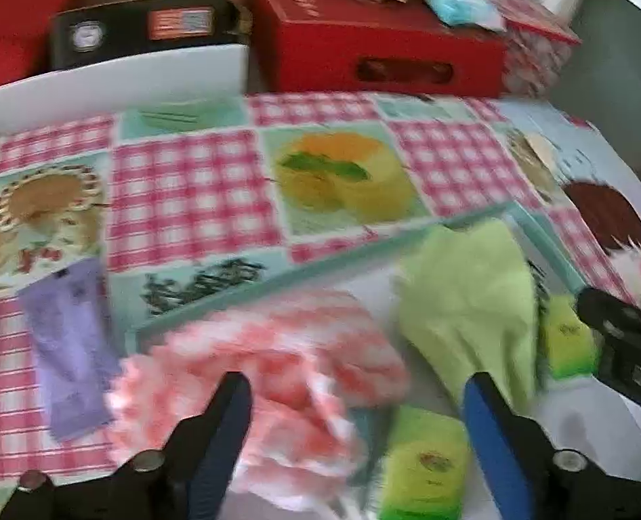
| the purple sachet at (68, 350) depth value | 20.2 centimetres |
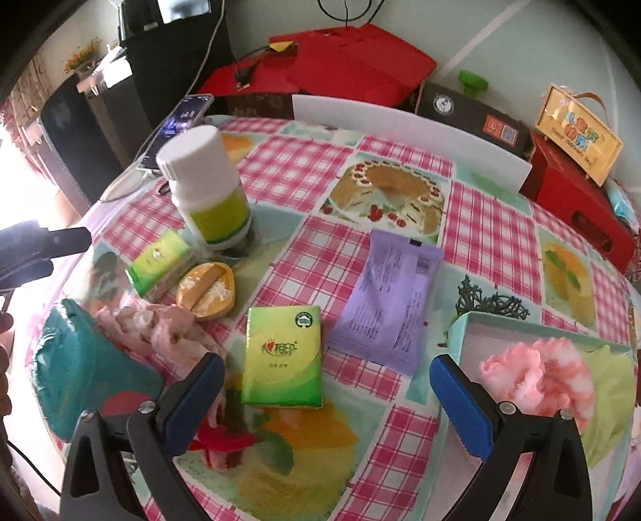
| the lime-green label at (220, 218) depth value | 17.5 centimetres |
